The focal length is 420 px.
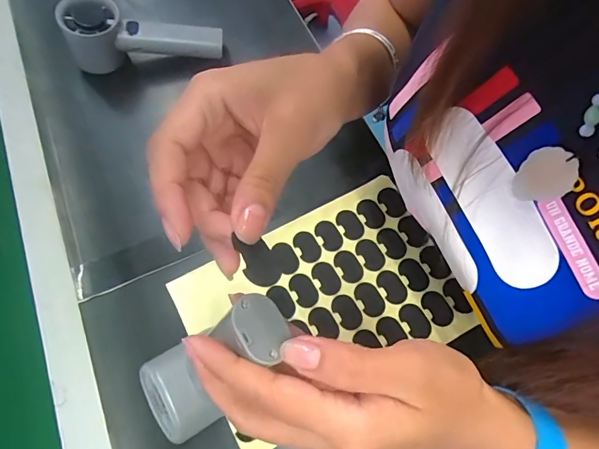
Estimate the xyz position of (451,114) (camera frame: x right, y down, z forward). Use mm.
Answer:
(81, -59, 228)

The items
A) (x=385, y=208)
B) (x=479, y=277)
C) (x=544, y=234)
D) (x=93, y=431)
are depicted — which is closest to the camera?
(x=544, y=234)

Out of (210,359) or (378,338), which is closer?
(210,359)

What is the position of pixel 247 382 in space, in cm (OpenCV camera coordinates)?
(-2.2, 6.7, 17.9)

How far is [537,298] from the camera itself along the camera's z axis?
21.1 cm

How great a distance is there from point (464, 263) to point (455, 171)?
5.2 centimetres

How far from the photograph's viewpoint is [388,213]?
15.09 inches

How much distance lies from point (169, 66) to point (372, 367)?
1.272 ft

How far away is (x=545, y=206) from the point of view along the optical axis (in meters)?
0.21

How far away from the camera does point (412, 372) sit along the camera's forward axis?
18.0 cm

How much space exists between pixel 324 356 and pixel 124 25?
39.2 cm

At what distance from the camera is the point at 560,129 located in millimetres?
194

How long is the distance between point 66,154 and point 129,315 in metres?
0.17

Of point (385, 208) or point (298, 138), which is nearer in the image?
point (298, 138)

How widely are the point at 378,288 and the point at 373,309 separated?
1.8cm

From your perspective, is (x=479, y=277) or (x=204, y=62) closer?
(x=479, y=277)

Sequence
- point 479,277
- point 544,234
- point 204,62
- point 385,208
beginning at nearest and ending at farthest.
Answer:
point 544,234 → point 479,277 → point 385,208 → point 204,62

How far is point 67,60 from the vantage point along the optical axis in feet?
1.54

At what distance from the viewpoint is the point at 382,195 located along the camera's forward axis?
390 millimetres

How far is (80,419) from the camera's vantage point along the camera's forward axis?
1.017ft

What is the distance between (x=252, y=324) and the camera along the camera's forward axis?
0.618 ft

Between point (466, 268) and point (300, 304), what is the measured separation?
0.490 feet

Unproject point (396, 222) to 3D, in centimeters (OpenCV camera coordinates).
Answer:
(8.6, -0.2, 37.9)
